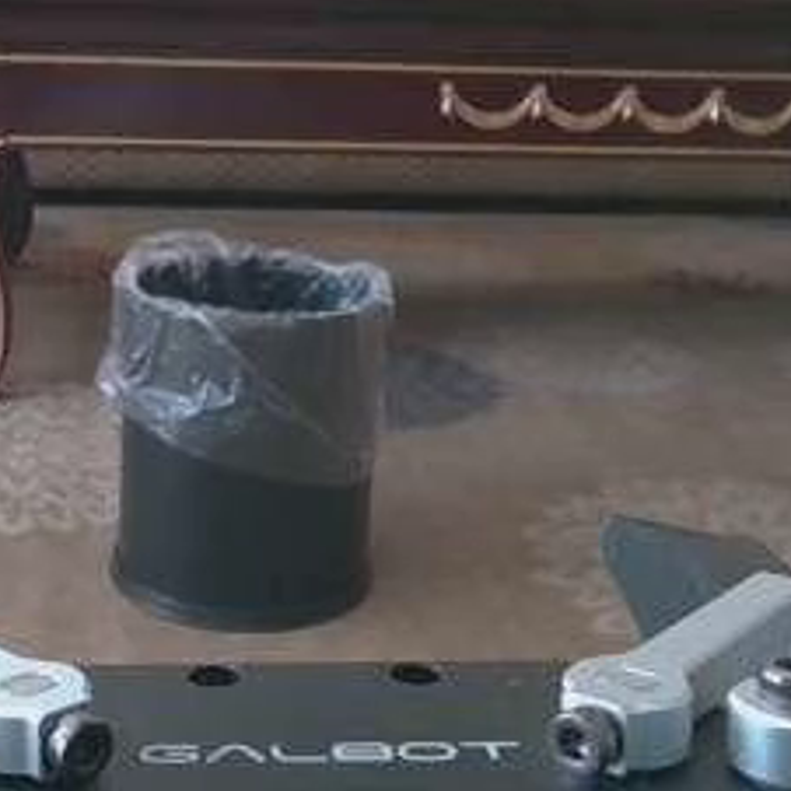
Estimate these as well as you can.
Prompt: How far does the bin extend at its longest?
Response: Approximately 0.34m.

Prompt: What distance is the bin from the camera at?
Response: Approximately 1.07m.

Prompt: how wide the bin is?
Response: Approximately 0.21m.

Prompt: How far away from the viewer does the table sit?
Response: Approximately 1.60m.

